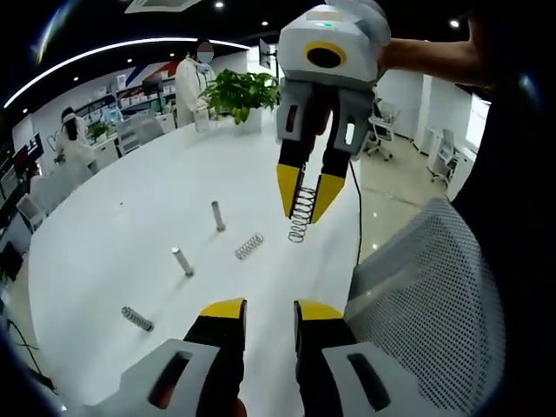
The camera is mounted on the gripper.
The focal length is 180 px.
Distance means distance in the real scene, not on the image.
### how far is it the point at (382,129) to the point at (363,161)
0.69 m

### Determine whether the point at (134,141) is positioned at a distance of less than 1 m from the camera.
No

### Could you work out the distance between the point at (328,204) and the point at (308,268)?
0.14 m

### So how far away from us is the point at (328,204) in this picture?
0.15 m

